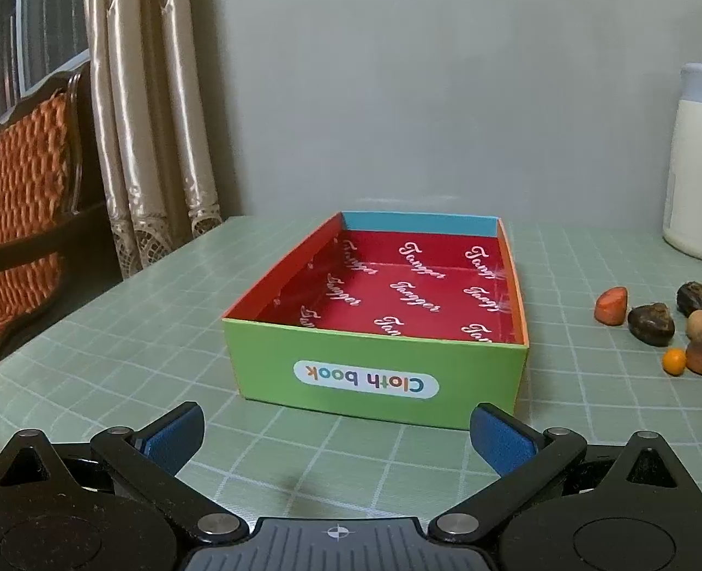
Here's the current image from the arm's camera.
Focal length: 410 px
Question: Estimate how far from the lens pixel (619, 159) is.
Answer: 51.6 cm

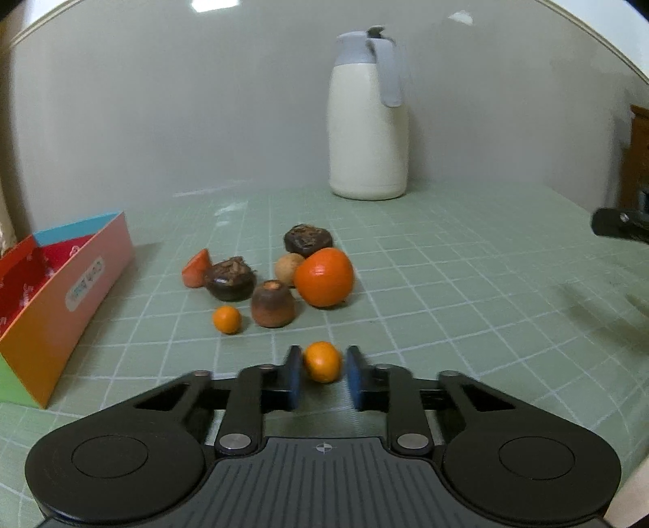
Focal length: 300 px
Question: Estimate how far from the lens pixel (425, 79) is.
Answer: 47.5 cm

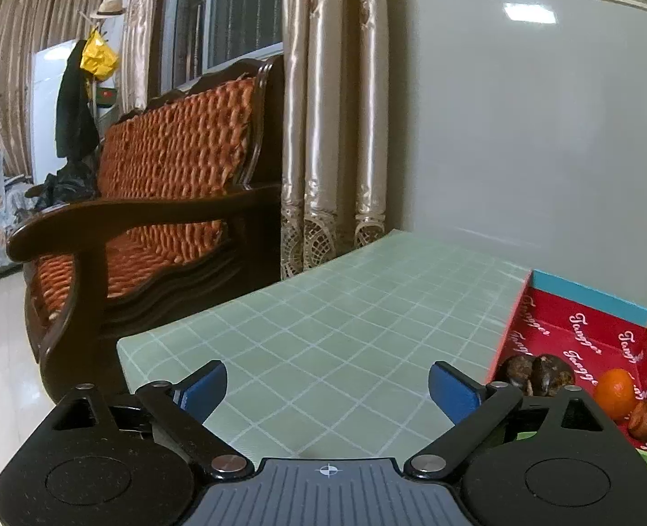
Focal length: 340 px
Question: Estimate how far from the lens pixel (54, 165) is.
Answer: 163.0 cm

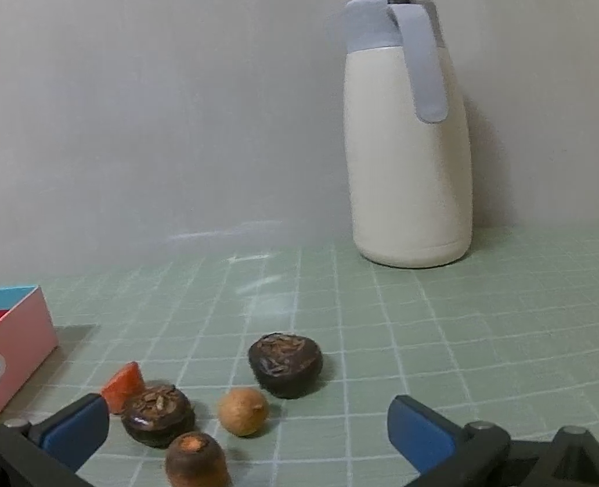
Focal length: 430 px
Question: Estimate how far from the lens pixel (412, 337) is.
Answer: 30.1 cm

